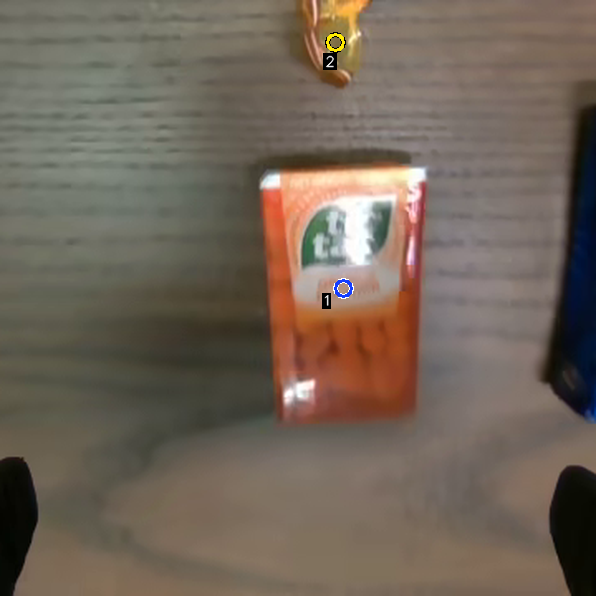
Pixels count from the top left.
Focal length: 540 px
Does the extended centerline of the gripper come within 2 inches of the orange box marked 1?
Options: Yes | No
Yes
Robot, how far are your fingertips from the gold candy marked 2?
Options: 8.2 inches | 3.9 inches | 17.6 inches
3.9 inches
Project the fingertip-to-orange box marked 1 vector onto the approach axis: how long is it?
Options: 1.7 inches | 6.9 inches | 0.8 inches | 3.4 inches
1.7 inches
